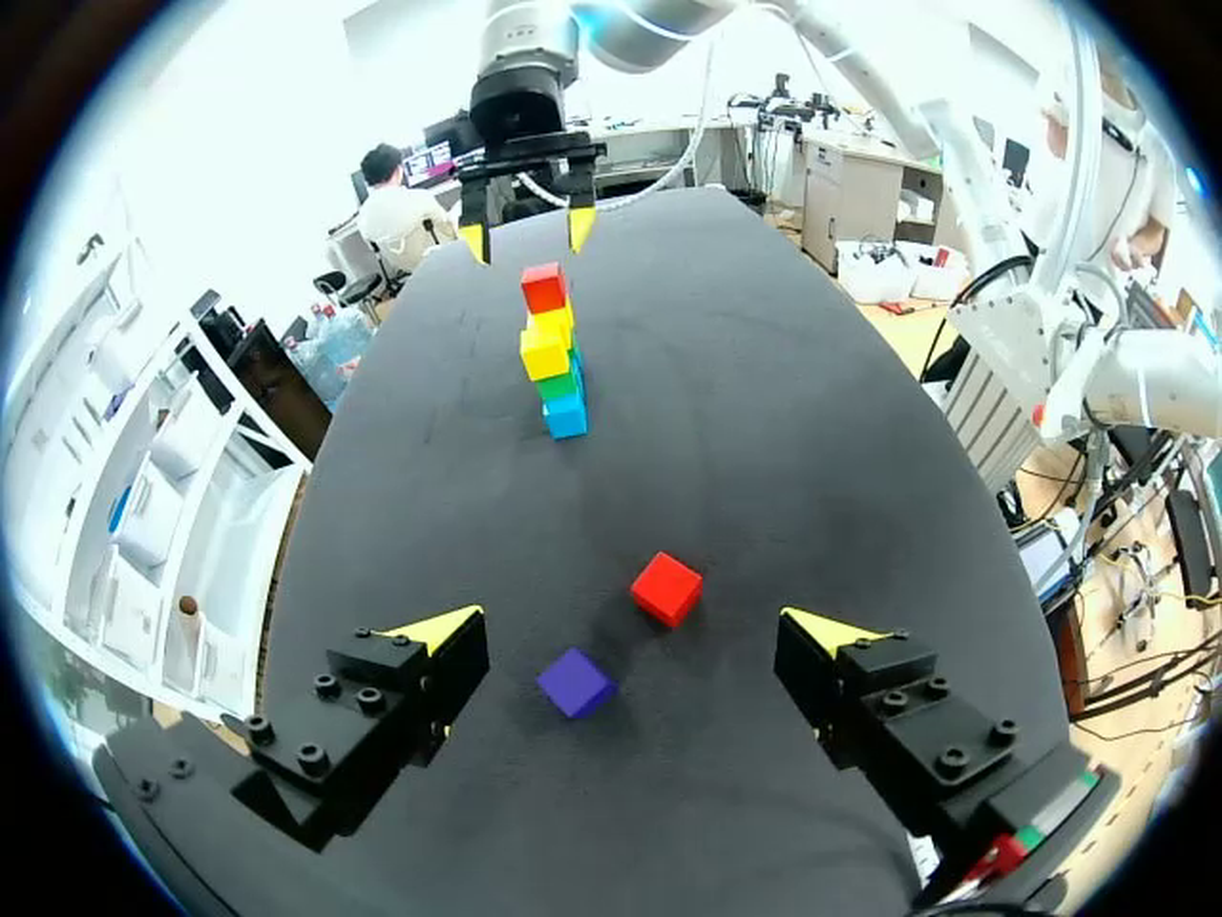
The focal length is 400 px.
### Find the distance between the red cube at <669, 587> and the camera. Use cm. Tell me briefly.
In camera coordinates, the red cube at <669, 587> has a depth of 22.4cm.

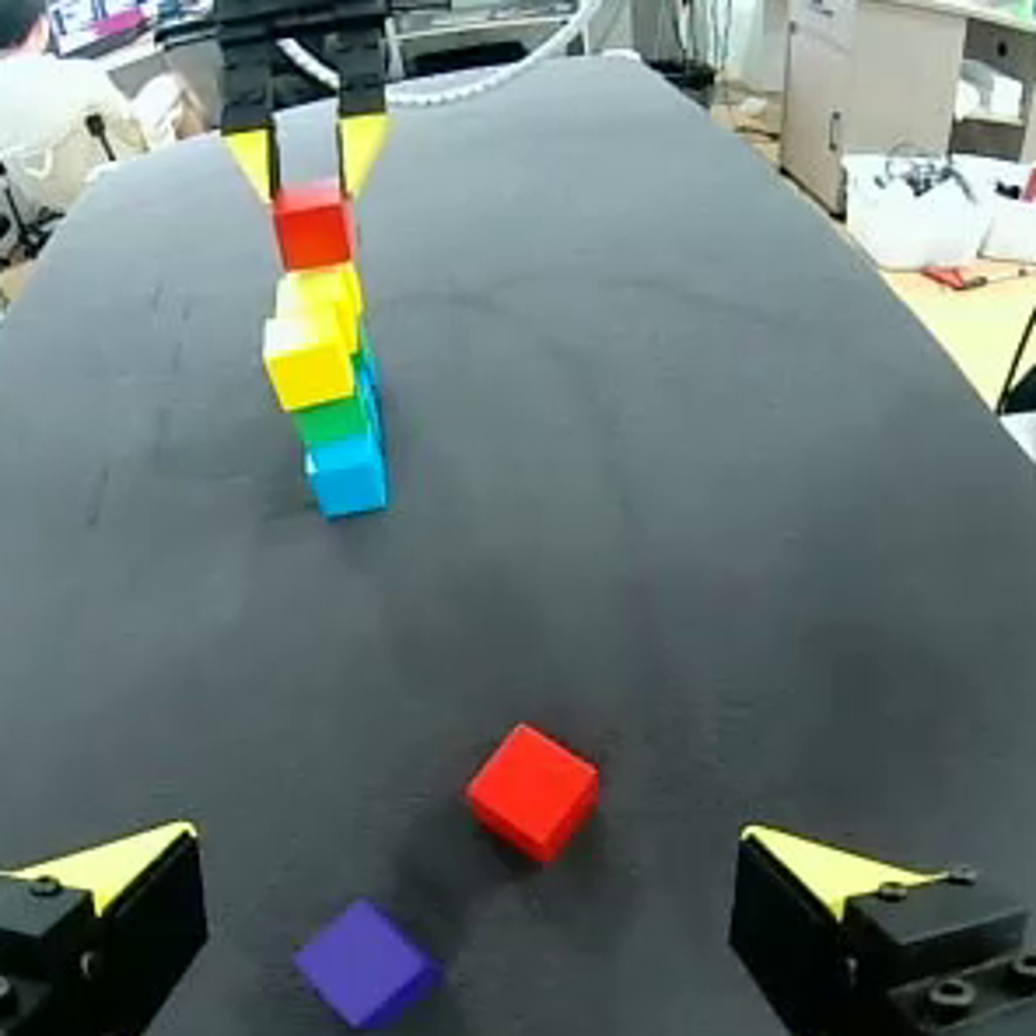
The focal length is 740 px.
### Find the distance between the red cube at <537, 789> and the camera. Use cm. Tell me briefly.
In camera coordinates, the red cube at <537, 789> has a depth of 22.4cm.

